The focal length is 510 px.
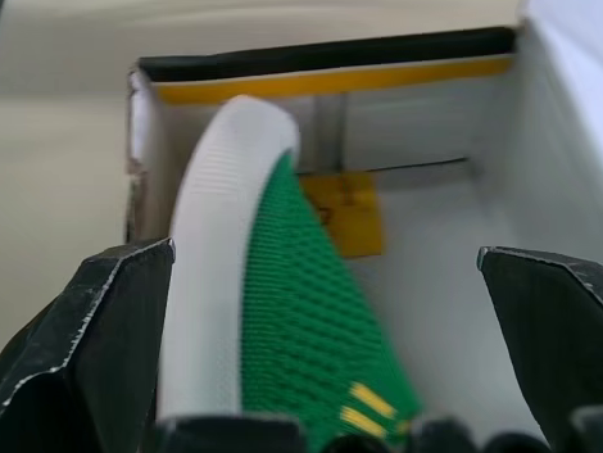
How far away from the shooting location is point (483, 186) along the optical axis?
0.221 metres

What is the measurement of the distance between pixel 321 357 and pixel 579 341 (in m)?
0.074

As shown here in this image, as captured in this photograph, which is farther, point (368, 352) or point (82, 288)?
point (368, 352)

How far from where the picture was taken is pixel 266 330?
0.136 m

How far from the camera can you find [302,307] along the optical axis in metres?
0.140

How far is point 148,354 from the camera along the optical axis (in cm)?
8.0

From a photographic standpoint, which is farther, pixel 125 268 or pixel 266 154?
pixel 266 154

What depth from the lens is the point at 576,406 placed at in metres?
0.070

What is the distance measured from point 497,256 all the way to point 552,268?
0.060ft

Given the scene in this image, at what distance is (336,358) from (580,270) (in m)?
0.074

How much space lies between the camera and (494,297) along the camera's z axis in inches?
3.79

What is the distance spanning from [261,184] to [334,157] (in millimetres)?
63

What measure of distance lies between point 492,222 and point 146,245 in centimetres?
16.1

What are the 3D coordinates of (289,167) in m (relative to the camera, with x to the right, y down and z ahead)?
(-0.004, -0.019, 0.166)

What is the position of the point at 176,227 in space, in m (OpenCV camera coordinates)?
(-0.037, 0.000, 0.150)

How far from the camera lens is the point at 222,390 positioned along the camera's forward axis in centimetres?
12.6

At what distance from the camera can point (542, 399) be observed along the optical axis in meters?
0.080

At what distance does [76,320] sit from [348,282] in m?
0.096

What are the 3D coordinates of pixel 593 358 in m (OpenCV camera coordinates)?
(0.039, 0.018, 0.068)

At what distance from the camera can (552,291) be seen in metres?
0.077

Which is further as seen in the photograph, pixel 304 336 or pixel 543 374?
pixel 304 336
